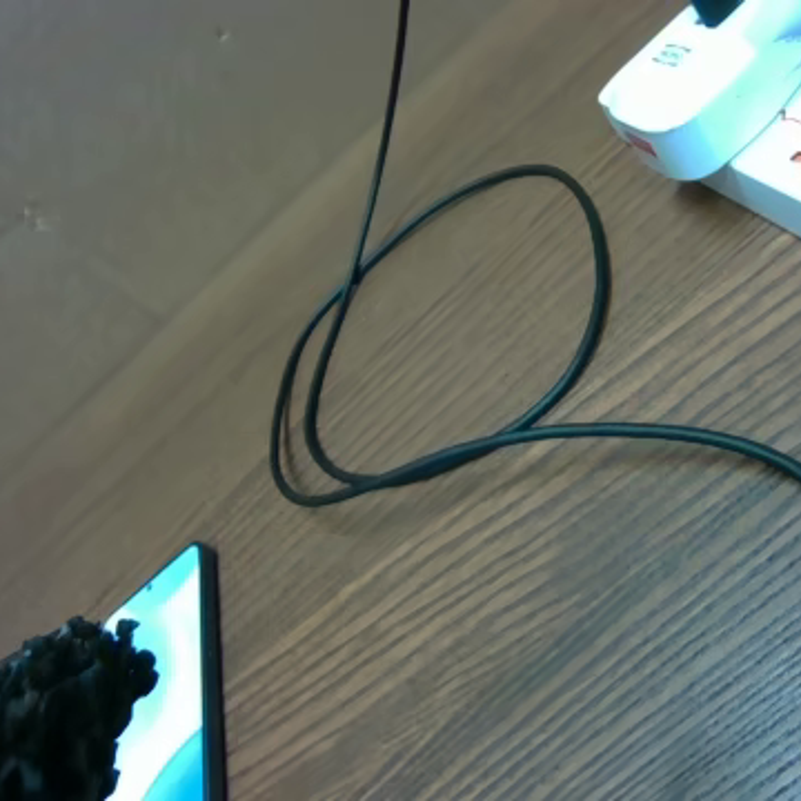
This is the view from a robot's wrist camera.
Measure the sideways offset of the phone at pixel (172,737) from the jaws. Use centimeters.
Left: 12.3 centimeters.
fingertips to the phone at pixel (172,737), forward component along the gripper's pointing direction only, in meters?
~0.129 meters.
